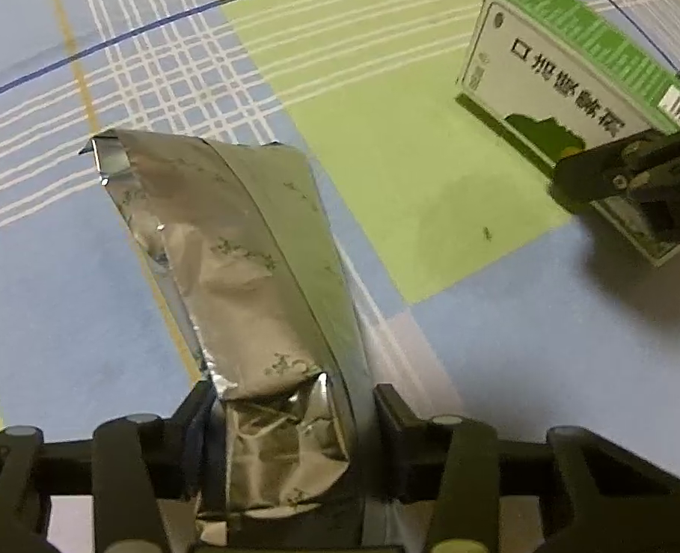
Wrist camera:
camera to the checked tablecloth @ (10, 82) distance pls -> Approximately 21.6 cm.
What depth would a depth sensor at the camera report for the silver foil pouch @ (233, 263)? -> Depth: 12.0 cm.
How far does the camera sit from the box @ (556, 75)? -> 17.9 cm, roughly.
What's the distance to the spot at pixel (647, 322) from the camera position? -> Roughly 20.2 cm.
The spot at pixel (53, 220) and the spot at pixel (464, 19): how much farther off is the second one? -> Roughly 6.4 cm farther from the camera.
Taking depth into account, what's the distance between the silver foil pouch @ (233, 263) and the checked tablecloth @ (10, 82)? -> It comes to 18.3 cm.
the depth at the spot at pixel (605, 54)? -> Its depth is about 16.5 cm.
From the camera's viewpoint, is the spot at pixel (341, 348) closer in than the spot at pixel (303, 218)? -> yep
